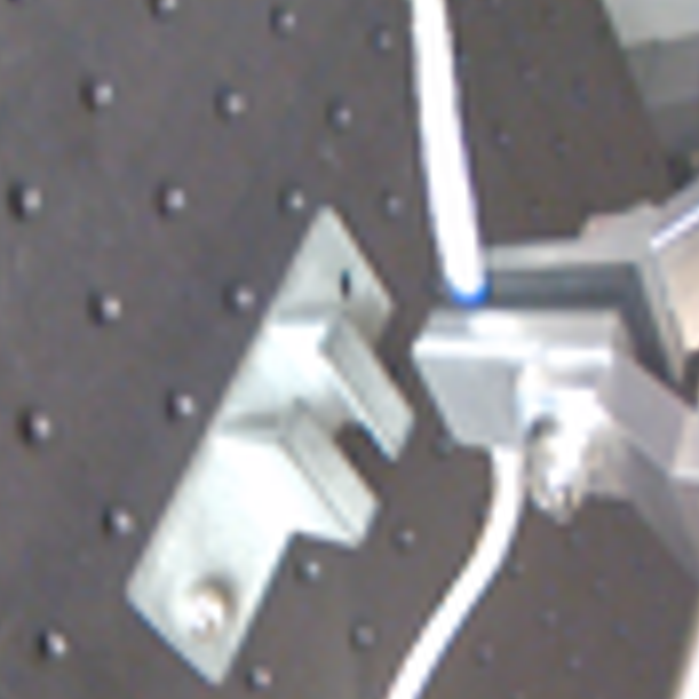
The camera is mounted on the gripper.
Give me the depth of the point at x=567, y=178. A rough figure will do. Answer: Roughly 294 mm from the viewpoint.
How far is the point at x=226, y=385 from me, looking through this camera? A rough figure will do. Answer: It's 196 mm away.
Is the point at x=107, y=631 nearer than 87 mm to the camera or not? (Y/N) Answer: N
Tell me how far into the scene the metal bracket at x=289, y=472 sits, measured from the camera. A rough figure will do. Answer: The metal bracket at x=289, y=472 sits about 179 mm away.
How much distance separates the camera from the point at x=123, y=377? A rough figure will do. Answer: Its depth is about 178 mm.
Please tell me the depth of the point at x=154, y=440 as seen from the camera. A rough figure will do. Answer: Close to 183 mm.
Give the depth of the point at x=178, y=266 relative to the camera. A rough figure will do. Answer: Around 187 mm.
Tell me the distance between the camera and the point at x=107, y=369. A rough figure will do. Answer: About 175 mm from the camera.
